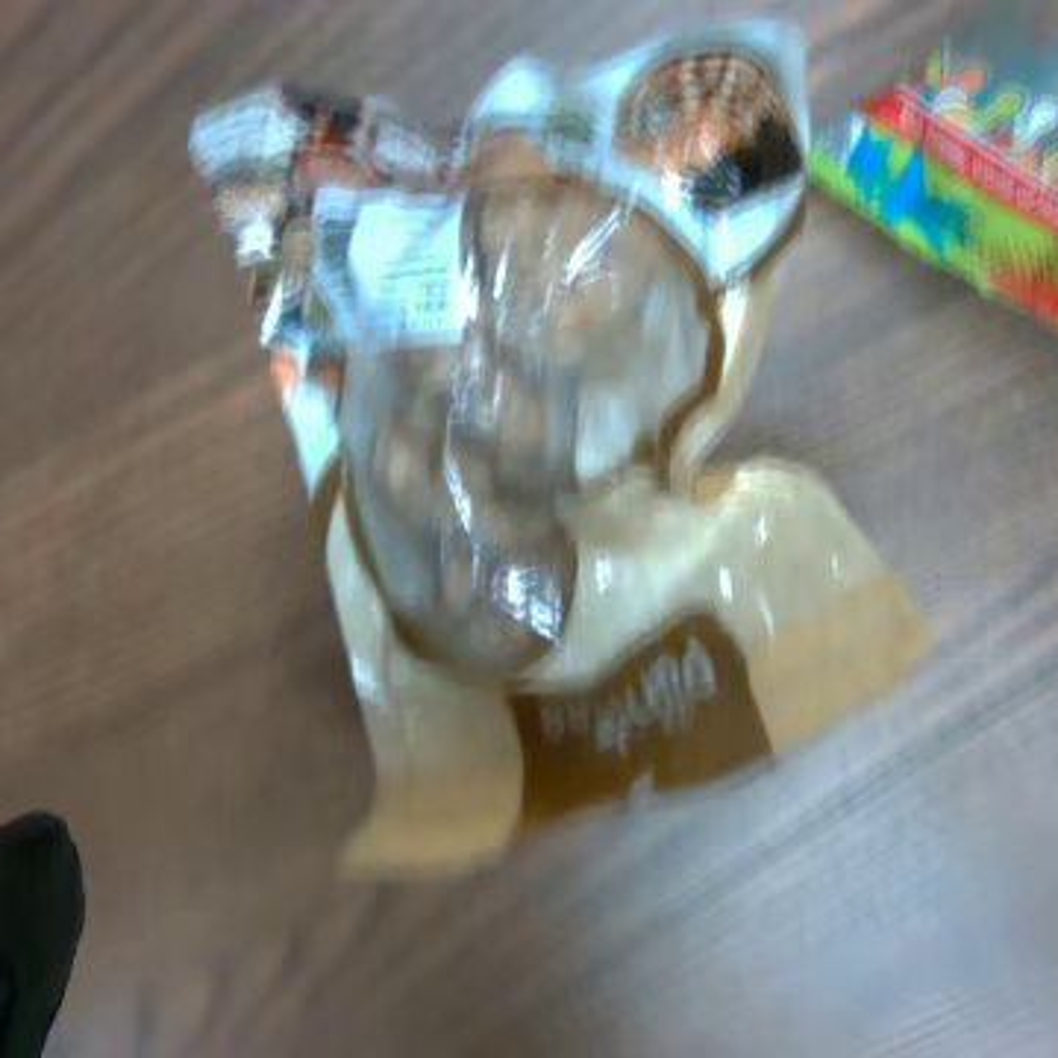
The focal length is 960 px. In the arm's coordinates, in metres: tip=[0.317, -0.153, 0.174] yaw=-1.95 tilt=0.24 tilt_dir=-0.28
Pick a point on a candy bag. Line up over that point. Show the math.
Candy bag: pixel (627, 612)
Where the gripper would land: (579, 535)
Offset right in the image ~ 0.013 m
Offset up in the image ~ -0.021 m
Image right, in the arm's axes = (cos(yaw), sin(yaw)) = (cos(-1.95), sin(-1.95)) = (-0.370, -0.929)
Image up, in the arm's axes = (-sin(yaw), cos(yaw)) = (0.929, -0.370)
Move = offset right * image right + offset up * image up = 0.013 * (-0.370, -0.929) + (-0.021) * (0.929, -0.370) = (-0.024, -0.004) m
Target = tip + move = (0.317, -0.153) + (-0.024, -0.004) = (0.293, -0.157) m
Distance to move = sqrt((-0.024)**2 + (-0.004)**2) = 0.024 m
Lined up to begin with (within 0.02 m)? 0.024 >= 0.02, so no
